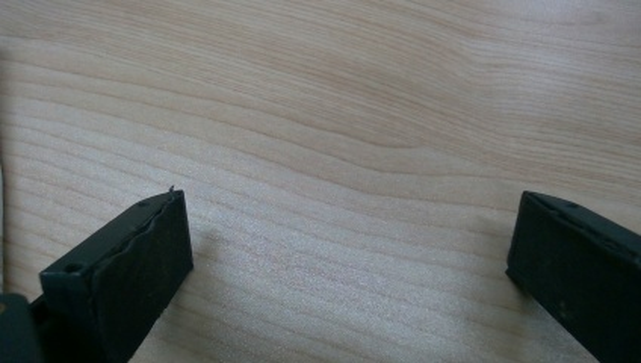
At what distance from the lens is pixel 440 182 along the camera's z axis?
0.108 m

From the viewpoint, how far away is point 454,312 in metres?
0.090

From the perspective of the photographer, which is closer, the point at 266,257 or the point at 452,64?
the point at 266,257

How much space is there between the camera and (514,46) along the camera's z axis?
0.447 ft

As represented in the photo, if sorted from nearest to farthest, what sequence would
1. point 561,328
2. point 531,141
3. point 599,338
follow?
point 599,338
point 561,328
point 531,141

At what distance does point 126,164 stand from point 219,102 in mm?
39

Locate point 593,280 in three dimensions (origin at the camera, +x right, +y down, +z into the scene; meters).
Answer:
(0.052, 0.019, 0.062)

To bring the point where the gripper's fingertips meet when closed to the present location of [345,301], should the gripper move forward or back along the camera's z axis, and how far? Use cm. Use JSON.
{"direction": "back", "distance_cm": 2.2}

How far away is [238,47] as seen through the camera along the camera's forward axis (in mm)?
136

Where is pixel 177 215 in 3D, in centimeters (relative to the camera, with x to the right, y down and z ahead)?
(-3.4, 0.8, 7.8)

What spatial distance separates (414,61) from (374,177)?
0.186 feet

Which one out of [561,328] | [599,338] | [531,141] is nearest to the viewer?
[599,338]

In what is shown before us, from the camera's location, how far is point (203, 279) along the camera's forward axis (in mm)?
93

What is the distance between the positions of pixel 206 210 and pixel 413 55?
3.95 inches

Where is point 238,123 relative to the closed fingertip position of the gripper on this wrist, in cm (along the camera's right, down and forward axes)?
(-3.8, -2.7, 0.6)

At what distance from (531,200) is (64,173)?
13.9 centimetres

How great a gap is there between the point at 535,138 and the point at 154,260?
0.124 meters

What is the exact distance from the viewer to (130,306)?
6.2cm

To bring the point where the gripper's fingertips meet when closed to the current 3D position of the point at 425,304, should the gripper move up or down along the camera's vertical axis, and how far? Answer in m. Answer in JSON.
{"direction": "down", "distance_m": 0.028}

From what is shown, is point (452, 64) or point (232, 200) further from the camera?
point (452, 64)

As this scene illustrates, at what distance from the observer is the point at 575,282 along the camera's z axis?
0.066 m

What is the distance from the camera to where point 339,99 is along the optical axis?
123mm

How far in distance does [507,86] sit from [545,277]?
8.2 centimetres

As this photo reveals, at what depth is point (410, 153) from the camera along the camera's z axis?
0.369ft

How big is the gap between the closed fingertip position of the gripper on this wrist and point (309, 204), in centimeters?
1.5

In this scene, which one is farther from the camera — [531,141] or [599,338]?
[531,141]

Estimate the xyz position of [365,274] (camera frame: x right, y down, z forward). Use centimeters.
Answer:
(1.3, 2.7, 9.4)
